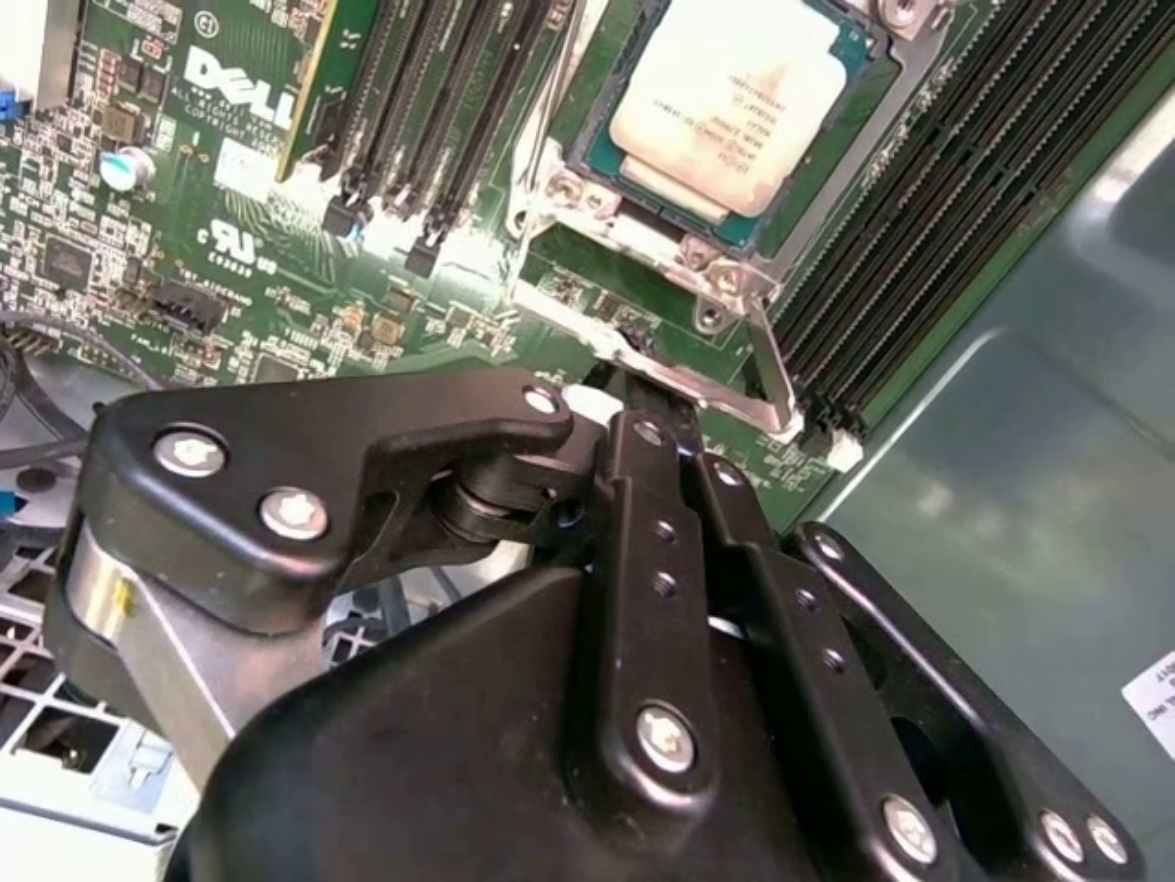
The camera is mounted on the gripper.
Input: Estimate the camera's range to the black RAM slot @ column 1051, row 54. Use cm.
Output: Around 16.4cm
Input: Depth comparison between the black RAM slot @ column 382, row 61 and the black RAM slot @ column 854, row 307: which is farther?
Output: The black RAM slot @ column 854, row 307
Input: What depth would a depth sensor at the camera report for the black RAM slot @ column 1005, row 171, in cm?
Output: Around 17.7cm
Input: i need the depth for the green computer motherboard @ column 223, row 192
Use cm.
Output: Around 18.1cm
